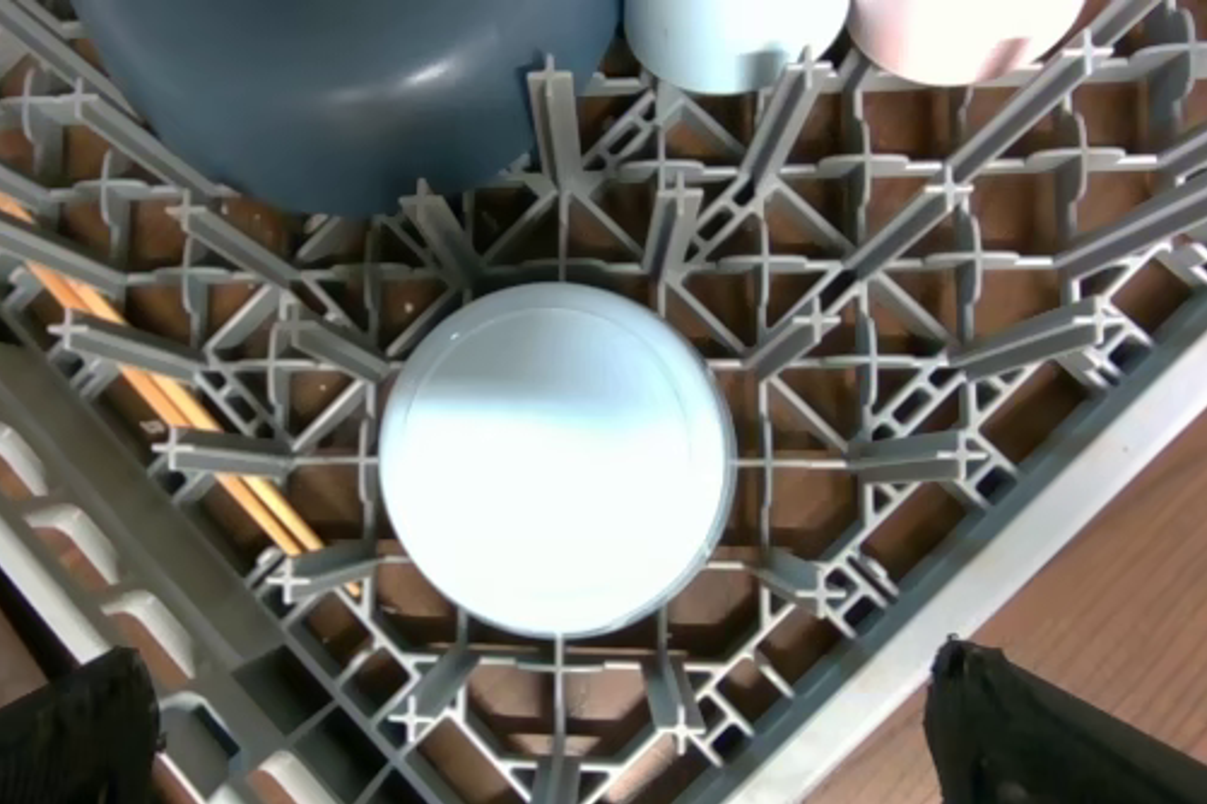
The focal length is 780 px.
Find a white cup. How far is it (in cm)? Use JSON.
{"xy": [716, 46], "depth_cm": 24.8}
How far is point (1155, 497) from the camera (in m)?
0.288
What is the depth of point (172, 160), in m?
0.273
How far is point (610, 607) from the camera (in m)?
0.224
